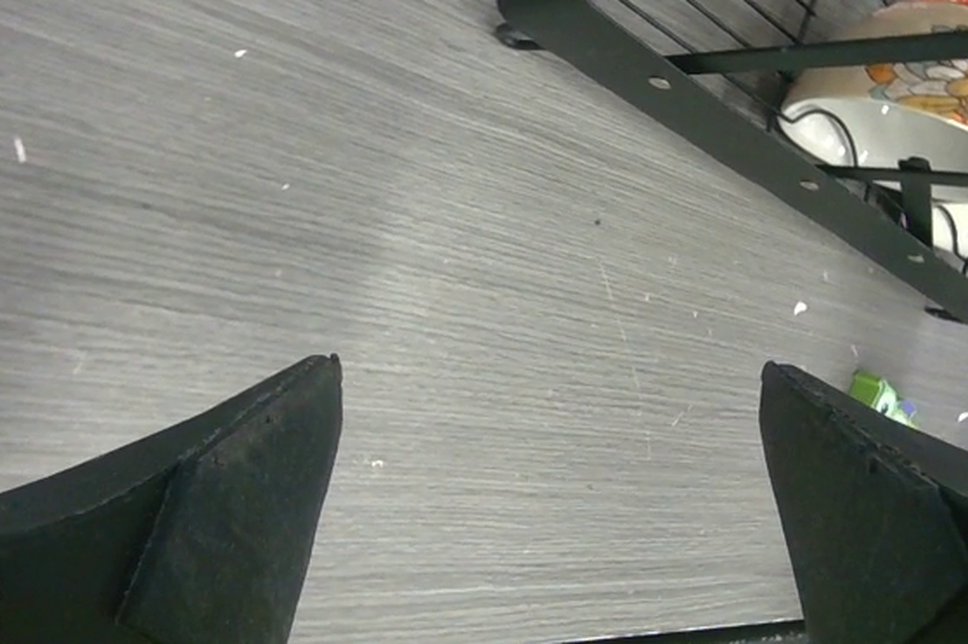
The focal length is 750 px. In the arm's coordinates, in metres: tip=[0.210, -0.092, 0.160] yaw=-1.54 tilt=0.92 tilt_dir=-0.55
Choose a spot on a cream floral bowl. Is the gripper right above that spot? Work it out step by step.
Cream floral bowl: pixel (946, 111)
Going straight down, the gripper lands at: (313, 280)
Gap right in the picture ≈ 0.215 m
Gap up in the picture ≈ 0.062 m
Picture right, in the arm's axes = (cos(yaw), sin(yaw)) = (cos(-1.54), sin(-1.54)) = (0.031, -1.000)
Picture up, in the arm's axes = (-sin(yaw), cos(yaw)) = (1.000, 0.031)
Move = gap right * picture right + gap up * picture up = 0.215 * (0.031, -1.000) + 0.062 * (1.000, 0.031) = (0.069, -0.213) m
Target = tip + move = (0.210, -0.092) + (0.069, -0.213) = (0.279, -0.305) m
Length of the move = sqrt(0.069^2 + (-0.213)^2) = 0.224 m
Lined up (within 0.02 m)? 0.224 >= 0.02, so no
